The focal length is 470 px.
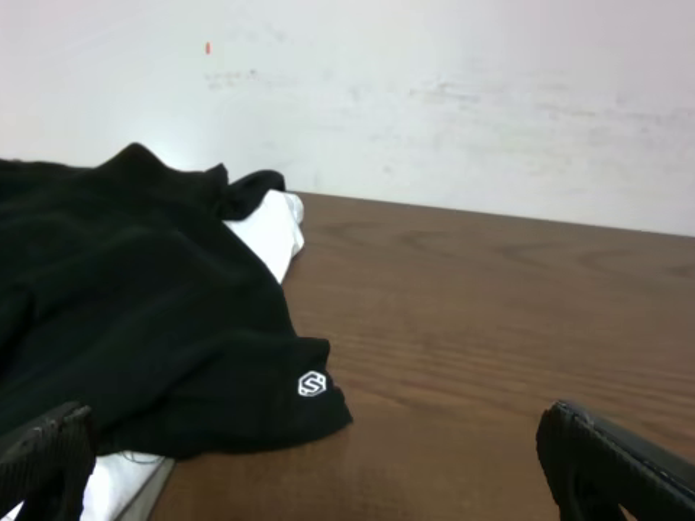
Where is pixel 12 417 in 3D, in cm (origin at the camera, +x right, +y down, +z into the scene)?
(-17.0, 8.0, 22.7)

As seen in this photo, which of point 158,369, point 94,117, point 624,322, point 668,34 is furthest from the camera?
point 94,117

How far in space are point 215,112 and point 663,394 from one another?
0.537 metres

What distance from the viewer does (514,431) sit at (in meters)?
0.319

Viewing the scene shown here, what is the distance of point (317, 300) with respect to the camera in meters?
0.420

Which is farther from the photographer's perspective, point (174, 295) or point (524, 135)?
point (524, 135)

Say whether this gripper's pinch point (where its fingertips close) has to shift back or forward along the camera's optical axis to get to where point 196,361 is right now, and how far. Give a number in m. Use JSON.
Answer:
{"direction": "forward", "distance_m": 0.178}

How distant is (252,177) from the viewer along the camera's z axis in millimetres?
517

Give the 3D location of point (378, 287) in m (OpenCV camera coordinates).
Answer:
(0.029, 0.025, 0.450)

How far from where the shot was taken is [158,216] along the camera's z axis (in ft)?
1.292

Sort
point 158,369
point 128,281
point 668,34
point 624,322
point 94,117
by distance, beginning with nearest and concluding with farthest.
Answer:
1. point 158,369
2. point 128,281
3. point 624,322
4. point 668,34
5. point 94,117

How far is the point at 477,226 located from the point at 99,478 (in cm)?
48.5

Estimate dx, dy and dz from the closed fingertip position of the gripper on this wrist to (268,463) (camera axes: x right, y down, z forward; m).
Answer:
(-0.040, 0.086, 0.179)

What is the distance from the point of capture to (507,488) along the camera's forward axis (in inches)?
11.08

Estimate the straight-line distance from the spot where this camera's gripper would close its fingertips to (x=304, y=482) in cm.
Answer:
19.6

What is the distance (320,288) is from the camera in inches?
17.19

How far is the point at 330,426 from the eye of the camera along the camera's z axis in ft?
0.963

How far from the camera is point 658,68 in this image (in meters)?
0.540

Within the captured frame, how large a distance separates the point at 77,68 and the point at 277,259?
1.213ft

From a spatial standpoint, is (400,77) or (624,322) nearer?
(624,322)

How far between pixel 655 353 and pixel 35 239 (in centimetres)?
50.2

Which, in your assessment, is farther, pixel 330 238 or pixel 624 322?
pixel 330 238

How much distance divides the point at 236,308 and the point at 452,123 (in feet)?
1.227

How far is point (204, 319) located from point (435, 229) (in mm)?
339

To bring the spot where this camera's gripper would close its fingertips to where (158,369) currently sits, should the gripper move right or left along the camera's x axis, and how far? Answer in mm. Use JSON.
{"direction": "left", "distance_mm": 102}

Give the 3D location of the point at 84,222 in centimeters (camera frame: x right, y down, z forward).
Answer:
(-21.5, -3.2, 37.2)

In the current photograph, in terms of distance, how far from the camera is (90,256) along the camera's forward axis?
0.307 metres
